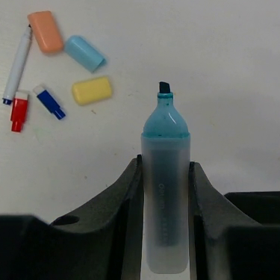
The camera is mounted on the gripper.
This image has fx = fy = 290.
In reality, the pen cap at (85, 53) is 2.4 cm wide.
Between the pen cap at (85, 53) and the table at (279, 63), the one closer to the camera is the pen cap.
From where the picture was taken, the blue pen at (165, 198) is about 9.6 cm away.
Measured end to end, the pen cap at (85, 53) is approximately 4.3 cm.
Between the blue pen at (165, 198) and the table at (279, 63), the distance is 43.1 cm.
